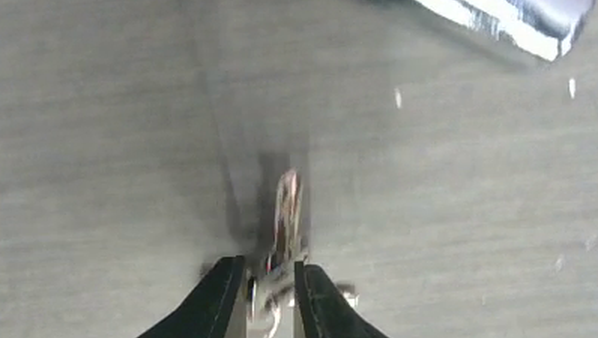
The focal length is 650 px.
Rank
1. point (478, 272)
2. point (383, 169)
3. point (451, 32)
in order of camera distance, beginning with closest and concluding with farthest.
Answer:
point (451, 32)
point (383, 169)
point (478, 272)

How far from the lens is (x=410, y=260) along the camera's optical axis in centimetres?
16.2

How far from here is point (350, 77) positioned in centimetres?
12.5

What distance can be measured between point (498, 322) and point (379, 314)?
0.034m

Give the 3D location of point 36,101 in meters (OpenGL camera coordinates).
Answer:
(-0.050, 0.013, -0.123)

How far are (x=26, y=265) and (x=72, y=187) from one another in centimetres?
3.0

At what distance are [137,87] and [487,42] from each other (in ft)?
0.209

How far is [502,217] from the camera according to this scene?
154 mm

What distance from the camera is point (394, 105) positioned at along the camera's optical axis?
5.13 inches

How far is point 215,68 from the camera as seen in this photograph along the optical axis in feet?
0.399

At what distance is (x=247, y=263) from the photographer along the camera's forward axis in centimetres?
15.9

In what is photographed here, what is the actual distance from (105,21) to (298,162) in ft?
0.159

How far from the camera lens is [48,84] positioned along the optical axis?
121 millimetres

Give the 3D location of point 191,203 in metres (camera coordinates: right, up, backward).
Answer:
(-0.024, -0.008, -0.144)

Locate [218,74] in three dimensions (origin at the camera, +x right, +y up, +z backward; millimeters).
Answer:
(-15, 18, -122)

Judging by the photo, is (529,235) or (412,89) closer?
(412,89)

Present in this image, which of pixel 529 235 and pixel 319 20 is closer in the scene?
pixel 319 20

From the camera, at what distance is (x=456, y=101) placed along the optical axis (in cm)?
13.1

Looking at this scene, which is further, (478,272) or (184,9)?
(478,272)

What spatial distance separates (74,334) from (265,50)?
0.333ft

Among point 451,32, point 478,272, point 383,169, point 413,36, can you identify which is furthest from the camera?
point 478,272

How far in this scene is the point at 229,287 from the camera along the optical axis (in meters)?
0.118

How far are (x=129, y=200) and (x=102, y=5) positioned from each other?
0.152 ft
